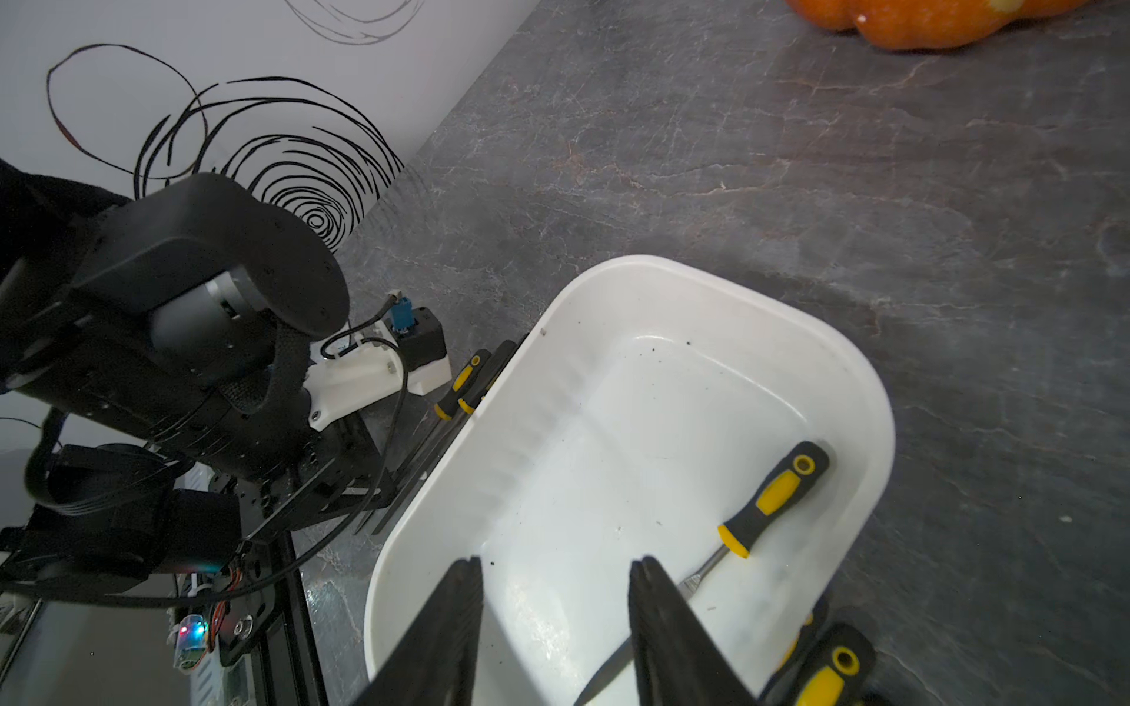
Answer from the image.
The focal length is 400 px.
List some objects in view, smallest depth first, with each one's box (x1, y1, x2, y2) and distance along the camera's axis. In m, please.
yellow and black screwdriver: [784, 623, 876, 706], 0.153 m
yellow and black screwdriver: [574, 441, 830, 706], 0.183 m
white plastic tray: [364, 256, 894, 706], 0.243 m
yellow and black screwdriver: [371, 339, 517, 536], 0.300 m

